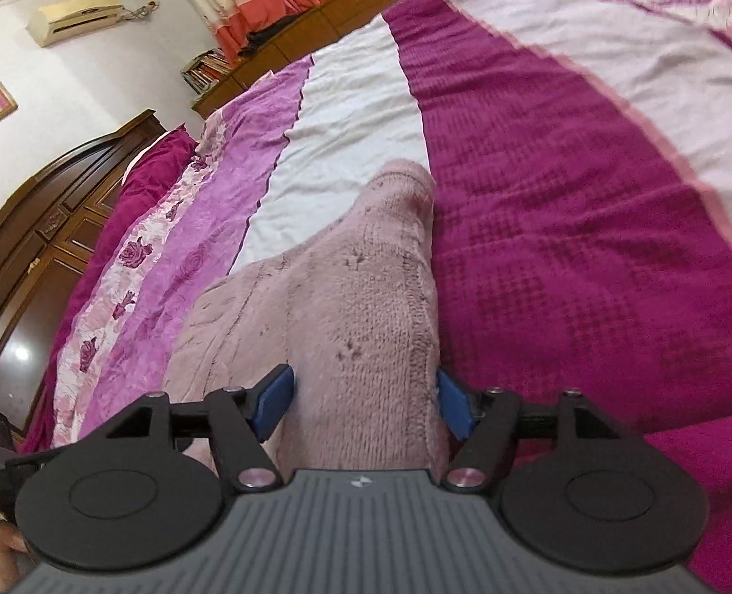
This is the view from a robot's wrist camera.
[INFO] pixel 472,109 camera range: 1 foot
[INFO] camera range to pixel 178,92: 7 feet
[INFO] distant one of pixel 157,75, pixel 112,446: pixel 157,75
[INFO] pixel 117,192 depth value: 4 feet
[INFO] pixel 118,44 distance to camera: 5 feet
